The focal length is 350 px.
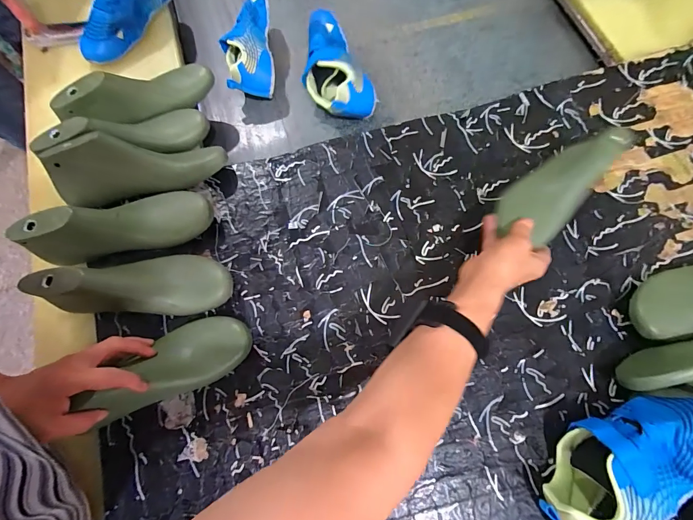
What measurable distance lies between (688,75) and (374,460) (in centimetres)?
78.9

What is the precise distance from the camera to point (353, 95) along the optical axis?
1.872 feet

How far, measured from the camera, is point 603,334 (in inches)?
17.89

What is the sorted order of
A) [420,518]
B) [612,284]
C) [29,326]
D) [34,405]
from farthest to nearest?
1. [29,326]
2. [612,284]
3. [420,518]
4. [34,405]

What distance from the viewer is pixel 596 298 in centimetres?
46.9

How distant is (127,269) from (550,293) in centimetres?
55.5

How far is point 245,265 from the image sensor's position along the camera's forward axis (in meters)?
0.49

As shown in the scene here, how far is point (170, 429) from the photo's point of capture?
42.6cm

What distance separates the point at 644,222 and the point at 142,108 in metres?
0.78

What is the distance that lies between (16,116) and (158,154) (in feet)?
2.09

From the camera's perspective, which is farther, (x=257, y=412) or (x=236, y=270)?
(x=236, y=270)

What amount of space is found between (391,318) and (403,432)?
0.22 meters

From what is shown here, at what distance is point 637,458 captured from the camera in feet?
1.10

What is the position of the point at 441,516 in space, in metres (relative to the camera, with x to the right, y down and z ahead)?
(0.107, 0.289, 0.390)

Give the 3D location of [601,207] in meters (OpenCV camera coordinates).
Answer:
(0.374, -0.077, 0.510)

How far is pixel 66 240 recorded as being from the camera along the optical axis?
0.44 meters

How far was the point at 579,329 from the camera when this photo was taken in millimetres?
457

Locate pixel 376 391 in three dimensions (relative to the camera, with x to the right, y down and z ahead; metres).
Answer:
(0.025, 0.111, 0.292)

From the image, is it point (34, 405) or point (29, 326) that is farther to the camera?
point (29, 326)

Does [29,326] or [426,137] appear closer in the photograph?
[426,137]

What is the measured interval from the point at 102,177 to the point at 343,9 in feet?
1.94

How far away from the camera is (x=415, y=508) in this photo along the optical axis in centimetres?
39.3

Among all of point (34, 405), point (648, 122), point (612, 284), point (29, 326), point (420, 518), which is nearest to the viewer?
point (34, 405)
